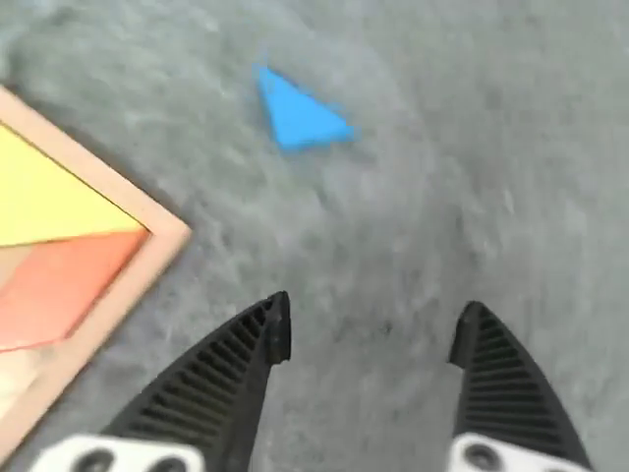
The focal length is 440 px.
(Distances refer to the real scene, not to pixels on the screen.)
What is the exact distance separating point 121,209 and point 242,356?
9.0cm

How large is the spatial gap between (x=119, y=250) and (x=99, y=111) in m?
0.06

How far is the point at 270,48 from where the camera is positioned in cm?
18.6

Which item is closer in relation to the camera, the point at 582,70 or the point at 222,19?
the point at 222,19

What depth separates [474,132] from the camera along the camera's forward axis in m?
0.20

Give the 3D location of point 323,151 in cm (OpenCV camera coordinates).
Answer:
(0.0, -3.6, 18.9)

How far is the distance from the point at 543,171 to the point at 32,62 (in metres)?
0.22

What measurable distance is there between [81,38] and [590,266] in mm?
244

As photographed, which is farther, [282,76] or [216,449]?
[282,76]

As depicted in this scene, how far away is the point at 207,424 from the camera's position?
8.2cm

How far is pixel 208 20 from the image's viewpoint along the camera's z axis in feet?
0.59

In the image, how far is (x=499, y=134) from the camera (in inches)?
8.15

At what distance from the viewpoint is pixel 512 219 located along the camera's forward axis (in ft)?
0.68

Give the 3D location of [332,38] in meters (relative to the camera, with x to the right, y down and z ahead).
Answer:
(0.004, -0.085, 0.192)

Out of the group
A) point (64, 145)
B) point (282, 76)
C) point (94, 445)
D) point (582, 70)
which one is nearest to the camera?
point (94, 445)

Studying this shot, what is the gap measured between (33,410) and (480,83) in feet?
0.74

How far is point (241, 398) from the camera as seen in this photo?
0.294ft

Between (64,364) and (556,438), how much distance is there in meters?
0.16

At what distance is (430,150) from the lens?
19.9cm

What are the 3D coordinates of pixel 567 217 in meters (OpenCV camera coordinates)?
(0.117, -0.009, 0.213)

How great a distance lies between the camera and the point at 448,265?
198 mm

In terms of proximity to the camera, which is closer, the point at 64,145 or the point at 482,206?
the point at 64,145

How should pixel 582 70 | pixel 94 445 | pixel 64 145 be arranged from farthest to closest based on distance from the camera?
1. pixel 582 70
2. pixel 64 145
3. pixel 94 445
